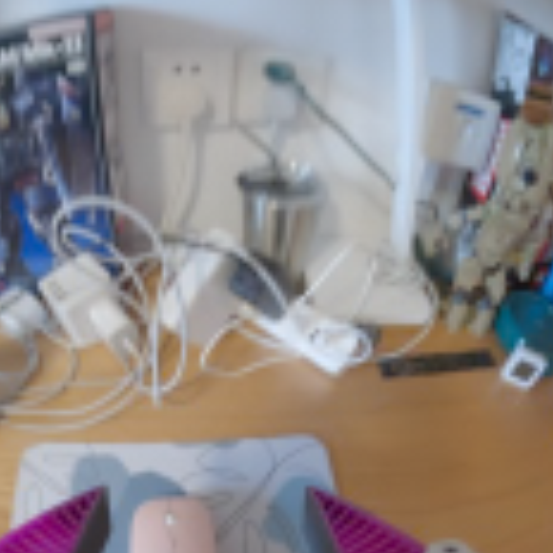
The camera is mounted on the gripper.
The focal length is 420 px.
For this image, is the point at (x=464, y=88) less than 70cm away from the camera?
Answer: Yep
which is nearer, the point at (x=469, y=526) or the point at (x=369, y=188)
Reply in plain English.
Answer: It's the point at (x=469, y=526).
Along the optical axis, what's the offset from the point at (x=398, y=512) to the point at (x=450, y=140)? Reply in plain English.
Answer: About 12.6cm further away.
